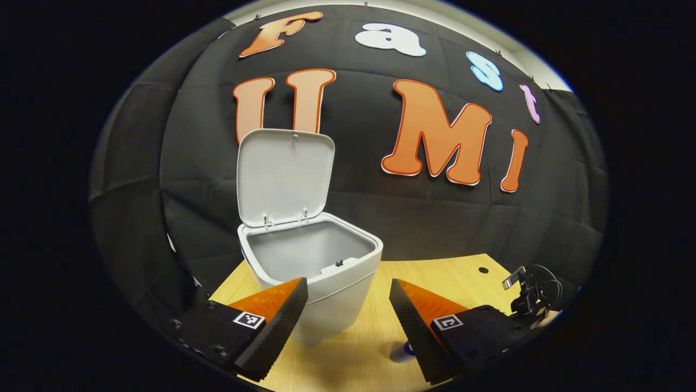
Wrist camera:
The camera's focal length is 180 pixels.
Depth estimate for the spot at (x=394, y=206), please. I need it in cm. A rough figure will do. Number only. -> 52
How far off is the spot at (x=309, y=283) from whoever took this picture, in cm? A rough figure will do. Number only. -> 18
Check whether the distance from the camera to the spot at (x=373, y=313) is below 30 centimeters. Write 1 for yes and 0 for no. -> 0
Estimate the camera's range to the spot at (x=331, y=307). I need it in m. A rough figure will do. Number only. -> 0.24
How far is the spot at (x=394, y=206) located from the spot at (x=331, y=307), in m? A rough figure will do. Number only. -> 0.38
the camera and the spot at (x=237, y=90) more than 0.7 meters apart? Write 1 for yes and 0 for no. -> 0
